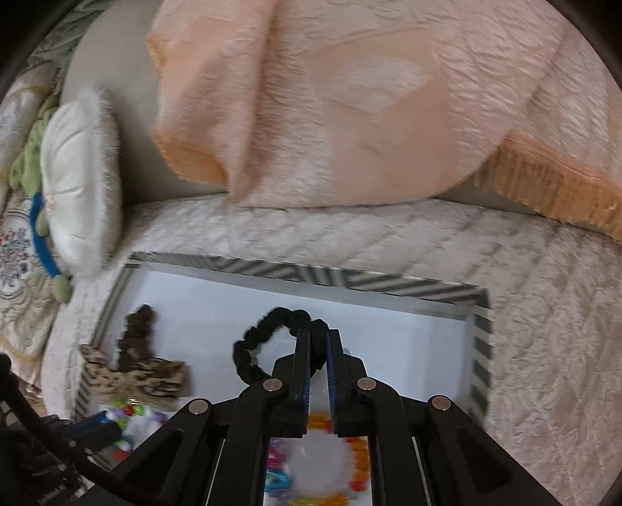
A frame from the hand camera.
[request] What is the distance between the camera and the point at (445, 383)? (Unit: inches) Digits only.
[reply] 4
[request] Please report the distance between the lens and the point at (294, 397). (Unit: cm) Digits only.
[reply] 8
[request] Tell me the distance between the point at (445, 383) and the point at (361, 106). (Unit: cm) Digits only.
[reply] 19
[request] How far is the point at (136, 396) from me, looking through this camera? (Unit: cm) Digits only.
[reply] 15
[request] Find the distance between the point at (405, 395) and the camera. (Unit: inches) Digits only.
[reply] 5
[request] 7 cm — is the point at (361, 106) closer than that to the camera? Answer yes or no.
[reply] no
